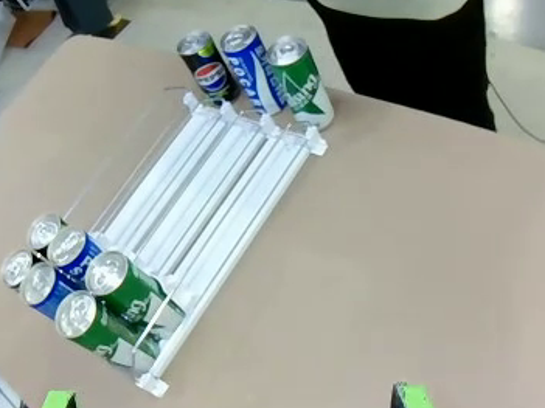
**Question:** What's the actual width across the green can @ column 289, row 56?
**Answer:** 5.1 centimetres.

